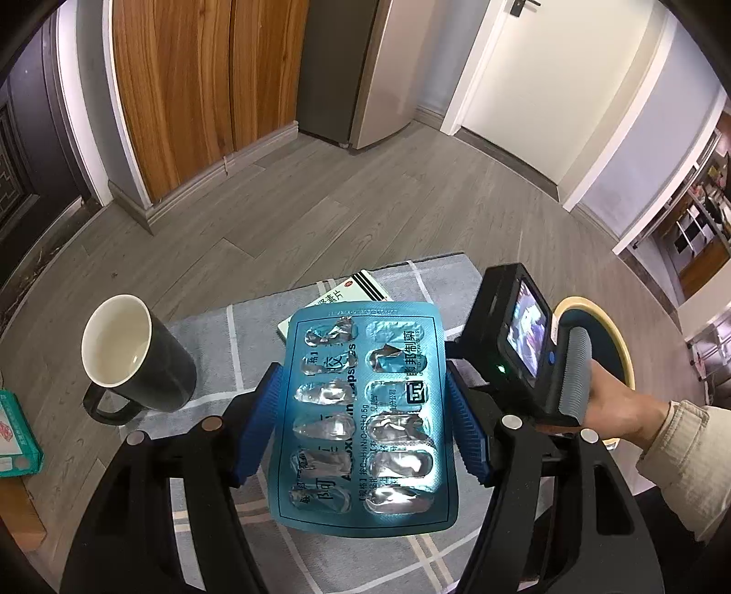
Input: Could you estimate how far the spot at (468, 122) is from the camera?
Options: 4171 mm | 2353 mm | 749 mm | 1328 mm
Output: 1328 mm
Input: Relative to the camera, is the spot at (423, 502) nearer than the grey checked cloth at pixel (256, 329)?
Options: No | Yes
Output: Yes
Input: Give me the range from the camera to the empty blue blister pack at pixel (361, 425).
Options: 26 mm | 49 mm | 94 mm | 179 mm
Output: 94 mm
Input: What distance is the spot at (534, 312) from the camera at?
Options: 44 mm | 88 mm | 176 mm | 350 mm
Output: 176 mm
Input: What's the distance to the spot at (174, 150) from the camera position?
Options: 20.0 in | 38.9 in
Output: 20.0 in
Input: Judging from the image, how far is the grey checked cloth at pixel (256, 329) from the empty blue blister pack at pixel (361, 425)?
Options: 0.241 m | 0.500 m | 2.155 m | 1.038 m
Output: 0.241 m
